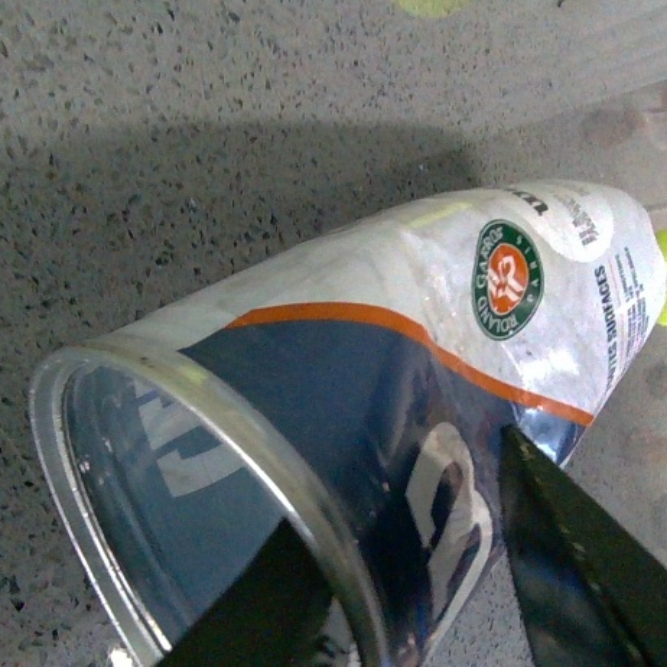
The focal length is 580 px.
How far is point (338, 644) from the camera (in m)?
0.070
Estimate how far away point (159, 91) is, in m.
0.129
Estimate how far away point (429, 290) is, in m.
0.102
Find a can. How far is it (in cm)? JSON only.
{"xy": [322, 400], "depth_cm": 7.6}
